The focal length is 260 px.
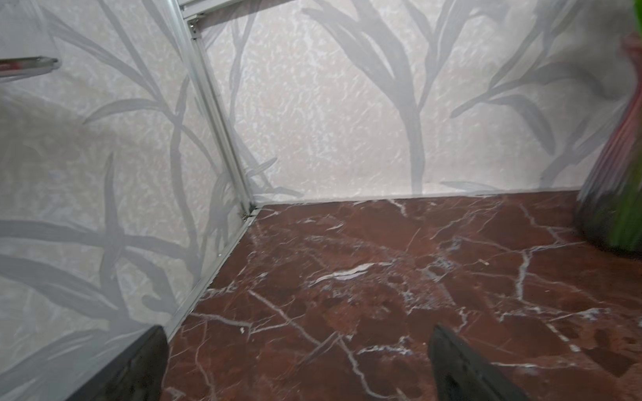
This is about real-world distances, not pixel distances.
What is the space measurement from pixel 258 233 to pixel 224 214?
12.5 centimetres

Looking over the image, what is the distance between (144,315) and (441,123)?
1.900 feet

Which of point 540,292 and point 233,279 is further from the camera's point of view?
point 233,279

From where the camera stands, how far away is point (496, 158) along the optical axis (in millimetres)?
497

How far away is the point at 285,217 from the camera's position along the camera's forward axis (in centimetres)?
54.5

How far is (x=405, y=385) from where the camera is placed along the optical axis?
10.38 inches

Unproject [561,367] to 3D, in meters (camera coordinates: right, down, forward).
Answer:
(0.210, 0.137, 0.258)

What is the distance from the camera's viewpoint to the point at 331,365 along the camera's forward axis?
11.38 inches

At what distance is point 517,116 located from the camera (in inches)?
18.09

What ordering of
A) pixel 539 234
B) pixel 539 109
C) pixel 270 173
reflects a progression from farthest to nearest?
pixel 270 173, pixel 539 109, pixel 539 234

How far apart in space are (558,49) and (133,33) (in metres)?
0.65

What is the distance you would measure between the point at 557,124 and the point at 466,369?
0.53 m

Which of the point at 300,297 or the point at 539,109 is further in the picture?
the point at 539,109

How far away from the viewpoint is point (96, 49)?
33.7 centimetres

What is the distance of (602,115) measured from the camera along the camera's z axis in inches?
17.18

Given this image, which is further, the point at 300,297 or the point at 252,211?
the point at 252,211

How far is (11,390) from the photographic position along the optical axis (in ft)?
0.83

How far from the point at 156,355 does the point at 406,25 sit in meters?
0.50

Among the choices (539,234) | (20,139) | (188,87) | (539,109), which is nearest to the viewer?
(20,139)

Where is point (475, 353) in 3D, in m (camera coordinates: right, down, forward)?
(0.044, 0.041, 0.082)

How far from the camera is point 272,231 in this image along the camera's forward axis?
1.677 ft

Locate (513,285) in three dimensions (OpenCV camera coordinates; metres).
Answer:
(0.221, 0.092, 0.332)

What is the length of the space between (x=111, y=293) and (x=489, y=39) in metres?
0.65
